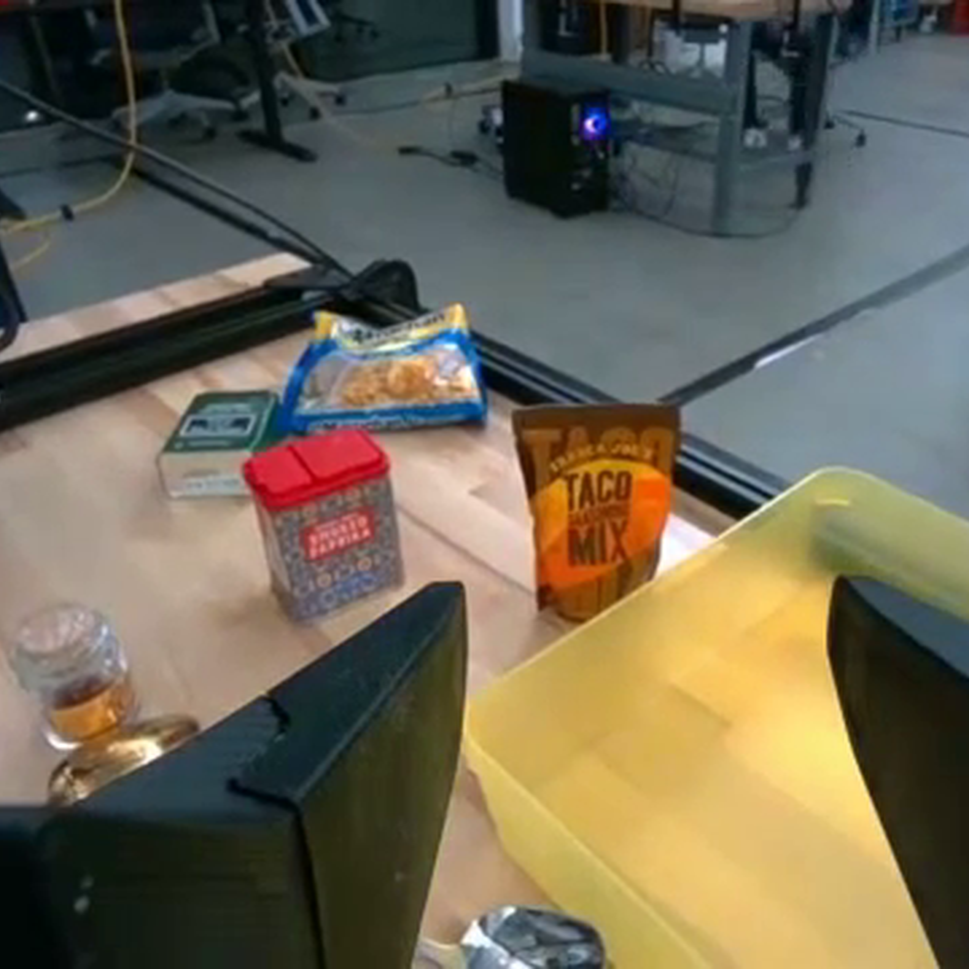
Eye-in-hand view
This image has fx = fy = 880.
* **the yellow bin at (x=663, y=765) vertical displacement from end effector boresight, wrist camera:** 20 cm down.
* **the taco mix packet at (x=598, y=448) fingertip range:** 30 cm.
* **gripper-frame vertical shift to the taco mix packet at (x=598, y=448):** 8 cm down.
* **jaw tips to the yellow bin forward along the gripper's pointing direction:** 22 cm.
